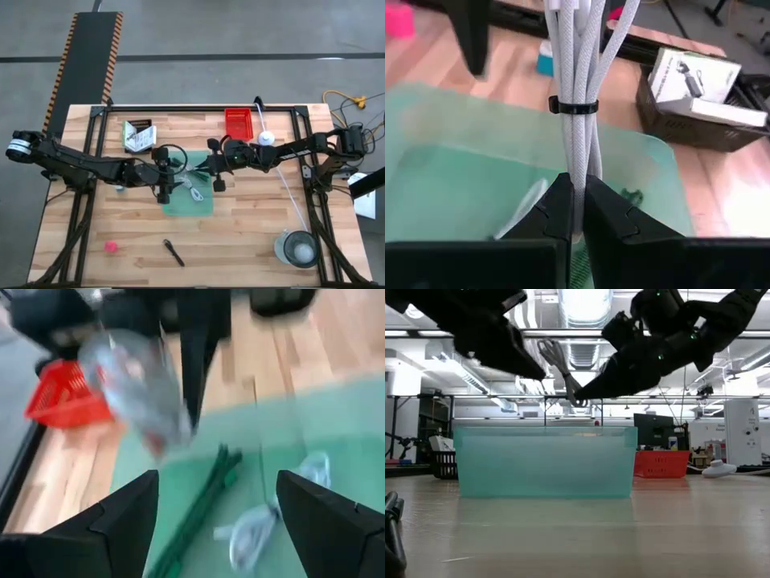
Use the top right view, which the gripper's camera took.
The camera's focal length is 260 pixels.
[request] Going by depth from the camera, is the spot at (698, 69) the nearer one relative to the spot at (626, 75)? Write 1 for yes and 0 for no.
[reply] 1
[request] Depth estimate for the spot at (516, 101), please. I need it in cm. A rough figure will do.
[reply] 34 centimetres, roughly.
[request] Judging from the image, how far is the spot at (423, 187) from the spot at (407, 159) in cm? A rough figure will do.
[reply] About 4 centimetres, straight-line.
[request] how far apart the spot at (698, 69) and the spot at (626, 75)
I need it in cm. A rough figure will do.
[reply] Roughly 12 centimetres in a straight line.
[request] camera to the spot at (551, 163) distance pls
I need it in cm. A rough figure will do.
[reply] 28 centimetres.
[request] distance from camera to the spot at (423, 187) in cm? A rough figure will do.
[reply] 23 centimetres or so.
[request] From this vantage point, how far off is the spot at (539, 63) in cm? A rough figure will do.
[reply] Somewhere near 39 centimetres.
[request] How far away from the viewer does the spot at (407, 159) sit in cm? A rough figure will do.
[reply] Around 24 centimetres.
